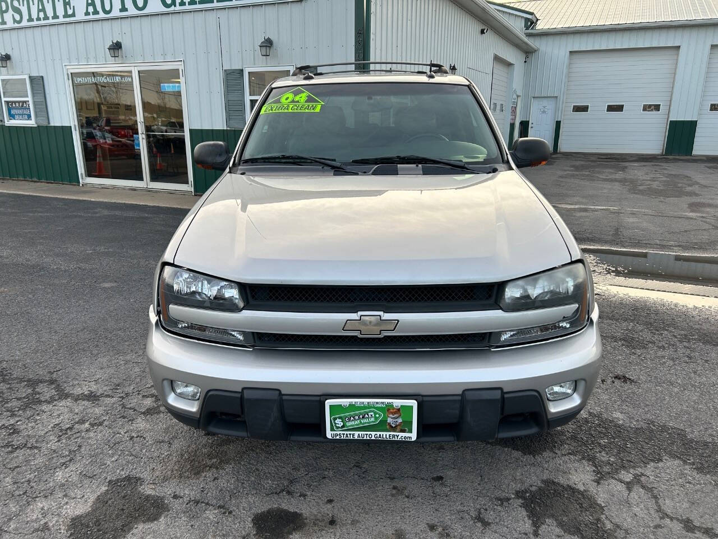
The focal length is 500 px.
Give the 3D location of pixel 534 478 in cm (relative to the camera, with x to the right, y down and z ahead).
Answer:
(78, 93, 225)

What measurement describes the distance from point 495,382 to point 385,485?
2.57 ft

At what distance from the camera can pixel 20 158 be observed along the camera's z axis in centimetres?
1203

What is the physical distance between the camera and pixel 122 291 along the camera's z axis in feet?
15.3

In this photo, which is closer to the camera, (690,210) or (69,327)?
(69,327)

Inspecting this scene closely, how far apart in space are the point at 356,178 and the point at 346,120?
2.15 ft

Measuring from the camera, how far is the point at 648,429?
8.49ft

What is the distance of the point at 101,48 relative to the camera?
1005 centimetres

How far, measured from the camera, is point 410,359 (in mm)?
1882

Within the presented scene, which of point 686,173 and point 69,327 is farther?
point 686,173

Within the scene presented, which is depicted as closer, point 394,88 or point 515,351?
point 515,351

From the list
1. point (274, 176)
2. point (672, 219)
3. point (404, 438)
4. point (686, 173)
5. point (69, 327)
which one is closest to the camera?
point (404, 438)

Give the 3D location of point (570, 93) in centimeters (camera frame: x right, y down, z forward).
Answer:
(826, -686, 1969)

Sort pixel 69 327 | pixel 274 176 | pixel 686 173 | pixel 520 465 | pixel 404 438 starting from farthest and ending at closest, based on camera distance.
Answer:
pixel 686 173, pixel 69 327, pixel 274 176, pixel 520 465, pixel 404 438

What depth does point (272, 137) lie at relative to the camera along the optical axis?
3215 mm

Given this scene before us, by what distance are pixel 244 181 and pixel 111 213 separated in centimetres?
662

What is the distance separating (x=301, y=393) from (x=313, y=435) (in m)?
0.21

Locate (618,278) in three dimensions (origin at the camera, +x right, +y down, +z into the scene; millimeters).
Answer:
(2569, 86, 4988)

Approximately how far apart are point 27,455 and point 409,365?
6.33 feet

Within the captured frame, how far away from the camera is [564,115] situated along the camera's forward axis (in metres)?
19.9

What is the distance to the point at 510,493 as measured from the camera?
2164 mm

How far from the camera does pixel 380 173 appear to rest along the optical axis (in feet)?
9.13

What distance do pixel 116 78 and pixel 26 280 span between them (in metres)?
6.62
